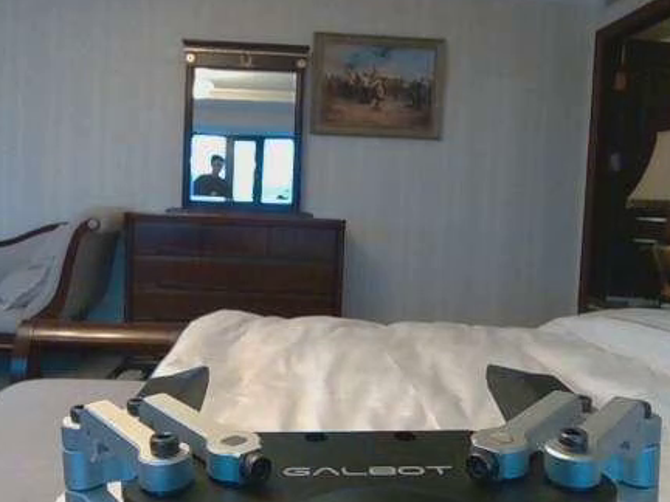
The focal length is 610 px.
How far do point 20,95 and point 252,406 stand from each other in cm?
328.1

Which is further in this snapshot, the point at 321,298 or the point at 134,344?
the point at 321,298

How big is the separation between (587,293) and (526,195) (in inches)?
27.71

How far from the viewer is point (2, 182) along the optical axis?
11.615 feet

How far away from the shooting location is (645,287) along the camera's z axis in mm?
3670

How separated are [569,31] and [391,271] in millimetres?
1882

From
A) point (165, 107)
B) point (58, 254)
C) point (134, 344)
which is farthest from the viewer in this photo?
point (165, 107)

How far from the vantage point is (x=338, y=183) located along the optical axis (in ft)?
12.312

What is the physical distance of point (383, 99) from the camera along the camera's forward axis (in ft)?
12.265

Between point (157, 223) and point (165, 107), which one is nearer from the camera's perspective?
point (157, 223)

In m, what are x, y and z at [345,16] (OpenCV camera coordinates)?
(0.061, -1.428, 3.681)

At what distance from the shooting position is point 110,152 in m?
3.596

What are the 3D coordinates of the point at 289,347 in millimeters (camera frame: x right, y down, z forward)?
(-104, 220, 1390)

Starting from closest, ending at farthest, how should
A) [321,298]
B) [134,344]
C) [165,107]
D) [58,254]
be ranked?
[134,344], [58,254], [321,298], [165,107]

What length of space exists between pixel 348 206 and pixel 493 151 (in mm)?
982

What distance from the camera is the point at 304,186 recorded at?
12.242 ft

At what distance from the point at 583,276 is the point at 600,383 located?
281.2cm

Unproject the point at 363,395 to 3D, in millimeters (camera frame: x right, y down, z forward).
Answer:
(49, 249, 1055)

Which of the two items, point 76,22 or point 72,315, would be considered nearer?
point 72,315

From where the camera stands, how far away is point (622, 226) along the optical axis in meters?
3.729

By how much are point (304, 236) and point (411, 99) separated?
1.172 m

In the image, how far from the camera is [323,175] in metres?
3.739

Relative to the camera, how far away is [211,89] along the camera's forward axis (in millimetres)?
3599
